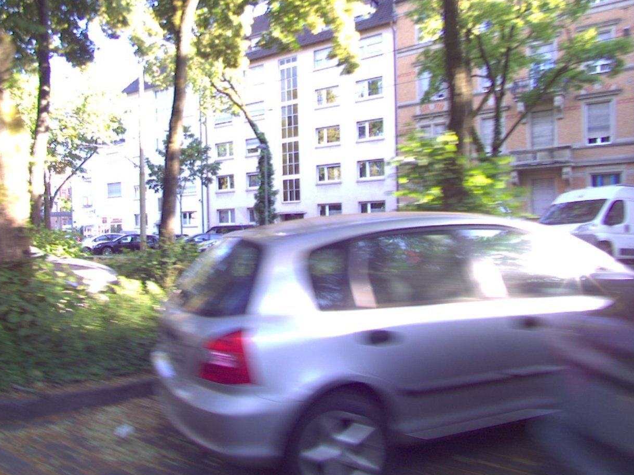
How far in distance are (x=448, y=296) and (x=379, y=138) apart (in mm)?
33606

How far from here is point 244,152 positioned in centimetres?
4165

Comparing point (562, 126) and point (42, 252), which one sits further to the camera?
point (562, 126)

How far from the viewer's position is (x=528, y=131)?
103 feet

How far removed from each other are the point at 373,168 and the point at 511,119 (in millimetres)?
11775

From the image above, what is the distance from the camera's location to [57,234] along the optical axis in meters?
5.02

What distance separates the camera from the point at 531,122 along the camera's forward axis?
31.6 m

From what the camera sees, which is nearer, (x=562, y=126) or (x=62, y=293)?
(x=62, y=293)

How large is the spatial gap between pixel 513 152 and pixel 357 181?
28926 mm

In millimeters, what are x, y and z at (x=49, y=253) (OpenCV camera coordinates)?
(-2688, 163, 4885)

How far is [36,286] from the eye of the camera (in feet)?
15.6

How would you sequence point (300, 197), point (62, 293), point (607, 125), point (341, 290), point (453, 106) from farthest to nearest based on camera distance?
1. point (300, 197)
2. point (607, 125)
3. point (453, 106)
4. point (62, 293)
5. point (341, 290)

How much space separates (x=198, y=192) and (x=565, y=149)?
2739 cm

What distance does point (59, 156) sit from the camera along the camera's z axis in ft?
18.3

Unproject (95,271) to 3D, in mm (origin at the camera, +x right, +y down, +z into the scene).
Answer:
(-3254, 494, 7238)

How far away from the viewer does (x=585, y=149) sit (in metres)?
30.2

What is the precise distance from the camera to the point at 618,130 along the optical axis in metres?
29.4

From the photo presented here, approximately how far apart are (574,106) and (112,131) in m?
28.7

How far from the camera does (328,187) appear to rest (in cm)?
3796

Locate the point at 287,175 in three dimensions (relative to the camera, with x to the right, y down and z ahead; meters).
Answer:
(-2.34, -4.59, 39.66)

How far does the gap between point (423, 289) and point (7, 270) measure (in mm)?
4041

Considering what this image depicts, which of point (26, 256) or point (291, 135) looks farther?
point (291, 135)

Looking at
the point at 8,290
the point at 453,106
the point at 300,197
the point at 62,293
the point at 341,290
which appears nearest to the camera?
the point at 341,290
